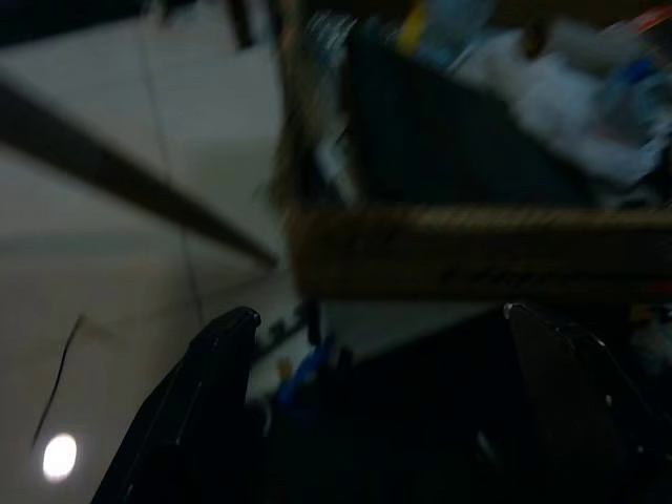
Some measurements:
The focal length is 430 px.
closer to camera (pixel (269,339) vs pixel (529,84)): pixel (529,84)
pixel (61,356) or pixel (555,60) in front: pixel (555,60)
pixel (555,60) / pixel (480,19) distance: 7.6 centimetres
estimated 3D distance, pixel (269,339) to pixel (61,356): 36.3 centimetres
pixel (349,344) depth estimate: 72.5 centimetres
